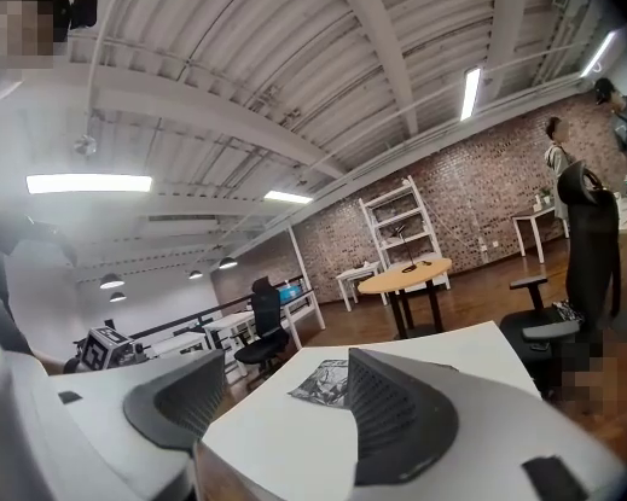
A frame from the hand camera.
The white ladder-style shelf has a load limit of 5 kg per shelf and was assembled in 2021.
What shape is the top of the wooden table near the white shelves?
Round

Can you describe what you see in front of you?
I see a tilted, wide view of an open office with a white table and a crinkled dark and silvery item just ahead of my gripper, and chairs, desks, shelves and a couple of people further back.

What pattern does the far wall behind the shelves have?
A brick pattern

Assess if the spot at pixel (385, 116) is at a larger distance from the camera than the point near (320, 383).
yes

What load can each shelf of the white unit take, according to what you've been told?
Each shelf can take up to 5 kg.

